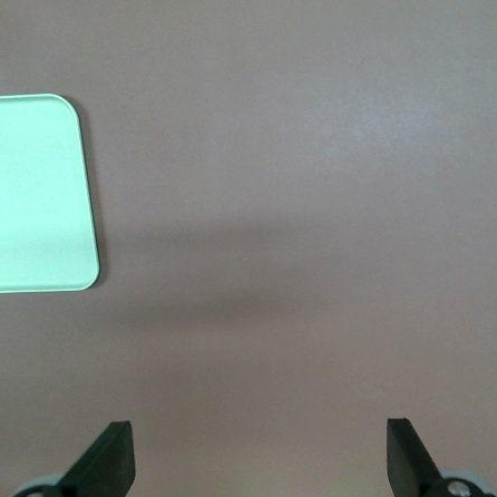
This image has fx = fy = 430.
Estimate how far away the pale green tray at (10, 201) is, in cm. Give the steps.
Real size ≈ 27.2 cm
Opposite edges: (8, 95), (14, 291)
Size in the image = √((14 - 8)² + (291 - 95)²) = 196 px
Depth = focal length · real size / size in the image = 430 · 27.2 / 196 = 59.7 cm
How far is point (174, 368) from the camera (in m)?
0.649
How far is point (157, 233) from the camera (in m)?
0.603
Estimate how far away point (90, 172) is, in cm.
58.6
